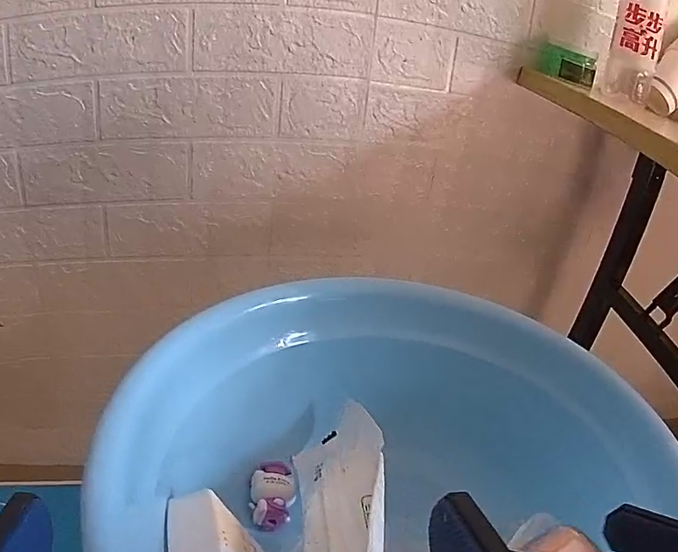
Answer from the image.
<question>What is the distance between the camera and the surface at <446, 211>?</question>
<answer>roughly 70.5 cm</answer>
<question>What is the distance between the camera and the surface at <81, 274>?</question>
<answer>roughly 62.2 cm</answer>
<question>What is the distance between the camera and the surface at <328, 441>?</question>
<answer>roughly 27.9 cm</answer>
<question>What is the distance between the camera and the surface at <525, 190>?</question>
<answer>roughly 71.6 cm</answer>
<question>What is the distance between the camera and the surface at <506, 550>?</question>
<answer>roughly 8.9 cm</answer>
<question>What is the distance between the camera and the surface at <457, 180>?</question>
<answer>roughly 68.5 cm</answer>
